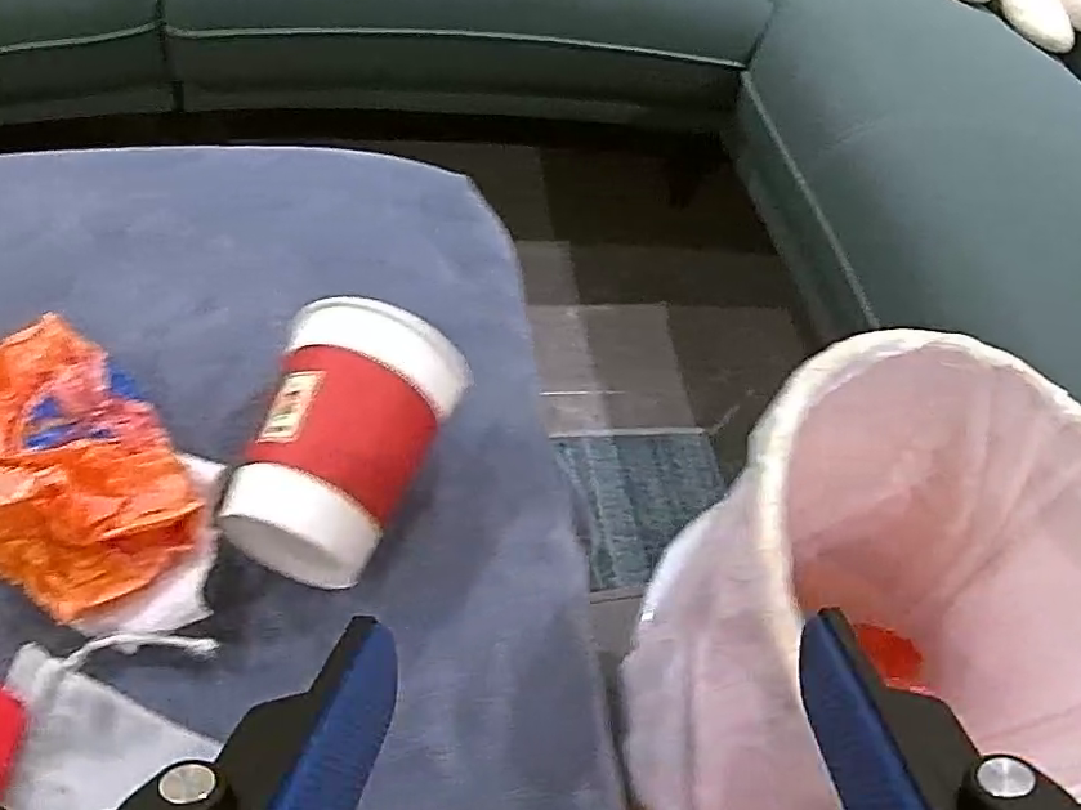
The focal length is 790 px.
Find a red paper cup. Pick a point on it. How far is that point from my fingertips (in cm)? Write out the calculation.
Where the fingertips would meet: at (592, 617), depth ≈ 13.1 cm
Red paper cup: at (371, 377), depth ≈ 26.2 cm
Ahead = object depth − fingertip depth = 26.2 − 13.1 = 13.1 cm
Right of the fingertips ≈ -7.5 cm
Down from the fingertips ≈ -4.6 cm
Total distance = √(ahead² + right² + down²) = √(13.1² + (-7.5)² + (-4.6)²) = 15.8 cm
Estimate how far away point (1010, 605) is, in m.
0.368
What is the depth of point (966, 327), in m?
0.598
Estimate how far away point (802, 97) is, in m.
0.796
